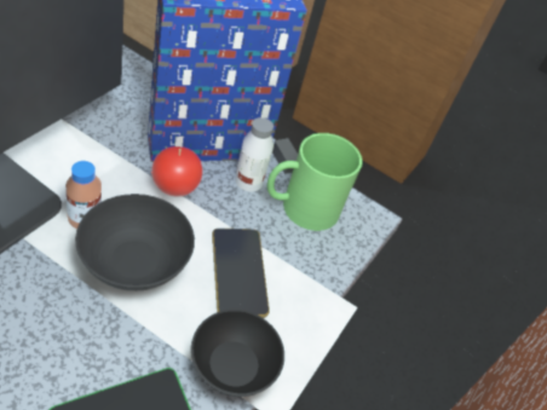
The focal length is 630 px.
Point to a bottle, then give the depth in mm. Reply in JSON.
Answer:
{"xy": [254, 155], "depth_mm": 906}

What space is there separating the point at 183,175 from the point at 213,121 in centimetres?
10.1

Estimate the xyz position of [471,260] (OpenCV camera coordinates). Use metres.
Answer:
(0.672, 0.189, 2.196)

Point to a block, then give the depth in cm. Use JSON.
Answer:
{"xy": [284, 152], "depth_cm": 99.5}

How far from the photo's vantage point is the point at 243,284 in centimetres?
83.7

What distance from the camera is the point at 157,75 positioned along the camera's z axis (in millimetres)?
839

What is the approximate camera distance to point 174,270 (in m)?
0.813

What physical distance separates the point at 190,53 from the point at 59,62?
0.170 metres

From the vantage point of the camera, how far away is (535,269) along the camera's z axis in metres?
2.230

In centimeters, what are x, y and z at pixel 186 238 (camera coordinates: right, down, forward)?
(-11.4, 4.5, 83.3)

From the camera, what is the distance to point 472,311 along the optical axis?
2.053 m

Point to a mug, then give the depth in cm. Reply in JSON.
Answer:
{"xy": [314, 189], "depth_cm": 87.5}

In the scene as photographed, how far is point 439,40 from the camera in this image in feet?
6.475

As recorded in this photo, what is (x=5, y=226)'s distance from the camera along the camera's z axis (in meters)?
0.820

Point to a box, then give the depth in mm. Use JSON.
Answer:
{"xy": [219, 64], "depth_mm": 848}

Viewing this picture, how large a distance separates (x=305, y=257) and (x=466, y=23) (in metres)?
1.284

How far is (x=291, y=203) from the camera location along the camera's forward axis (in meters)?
0.925
